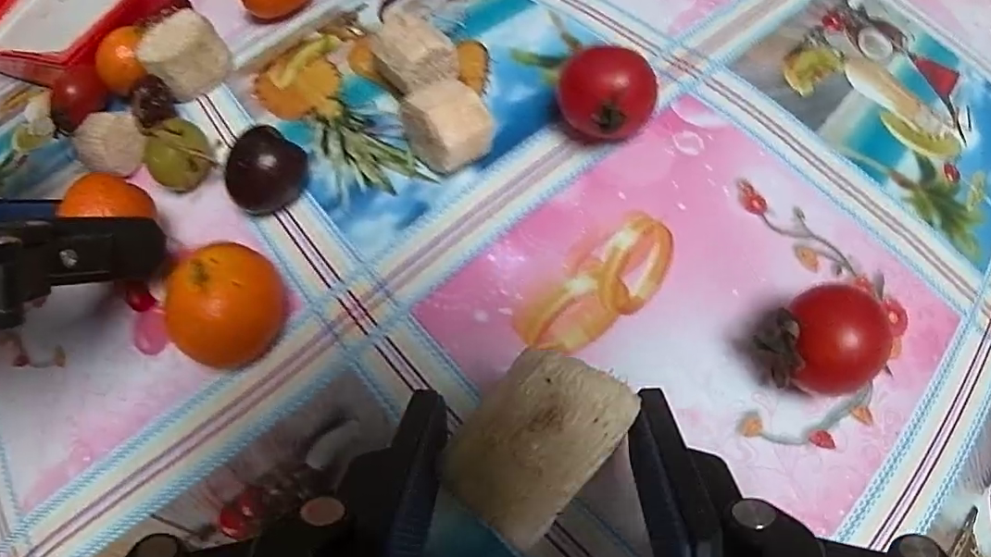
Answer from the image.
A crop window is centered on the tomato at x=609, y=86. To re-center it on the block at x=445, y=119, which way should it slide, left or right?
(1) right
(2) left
2
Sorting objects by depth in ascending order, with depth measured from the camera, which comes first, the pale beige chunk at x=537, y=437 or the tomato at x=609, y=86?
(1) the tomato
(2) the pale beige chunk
2
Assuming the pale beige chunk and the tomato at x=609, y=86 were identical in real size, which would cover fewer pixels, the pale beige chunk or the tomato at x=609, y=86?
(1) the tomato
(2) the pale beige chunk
1
